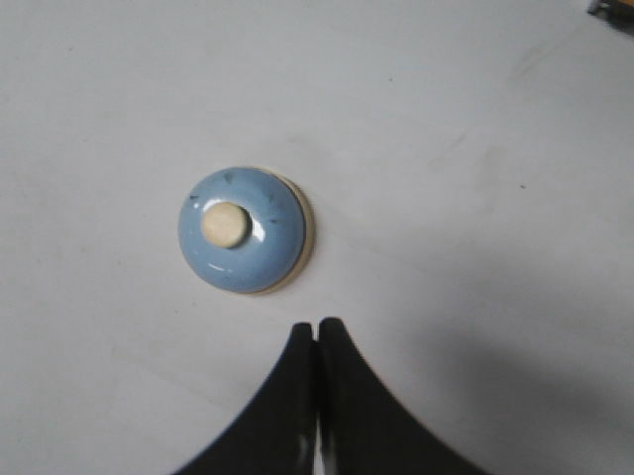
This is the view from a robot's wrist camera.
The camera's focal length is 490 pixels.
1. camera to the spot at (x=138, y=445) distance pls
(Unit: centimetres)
25
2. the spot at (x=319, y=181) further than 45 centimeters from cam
No.
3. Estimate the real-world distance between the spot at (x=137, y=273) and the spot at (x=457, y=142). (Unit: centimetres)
18
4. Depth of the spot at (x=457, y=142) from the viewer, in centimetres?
24
